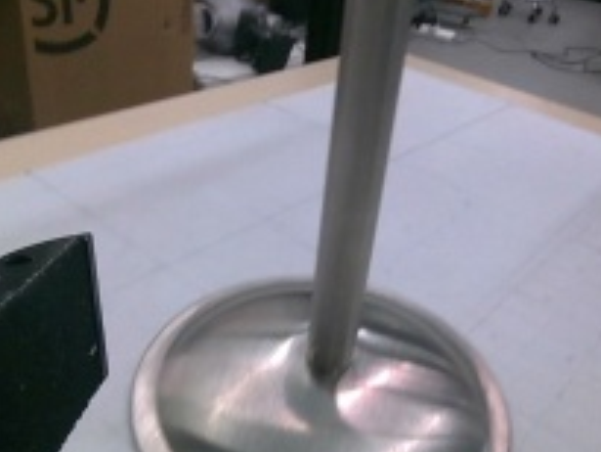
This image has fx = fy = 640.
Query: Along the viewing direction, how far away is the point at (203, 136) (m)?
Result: 0.457
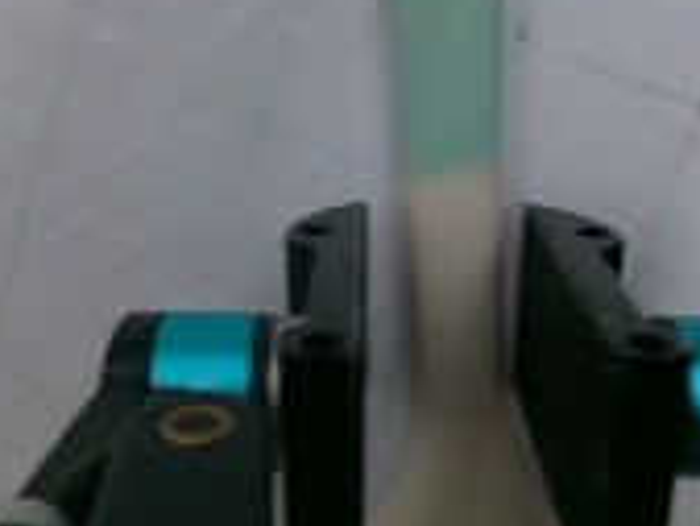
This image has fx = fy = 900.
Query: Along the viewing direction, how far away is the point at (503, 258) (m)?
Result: 0.101
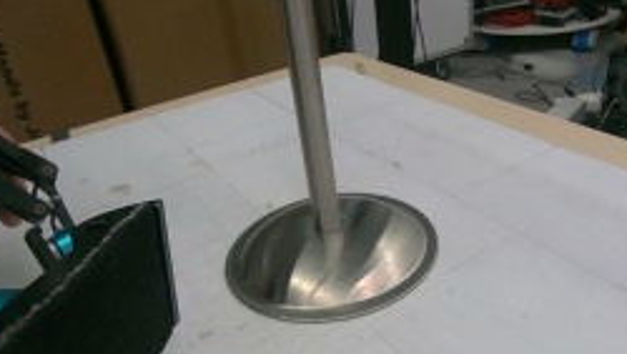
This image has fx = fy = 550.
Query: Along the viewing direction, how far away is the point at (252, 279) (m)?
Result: 0.360
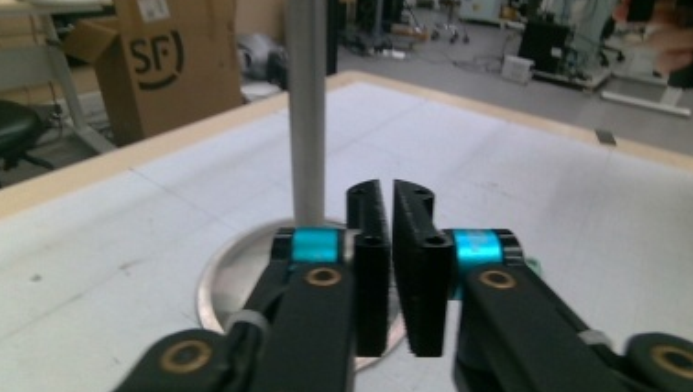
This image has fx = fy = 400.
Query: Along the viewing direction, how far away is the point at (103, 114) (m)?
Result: 2.102
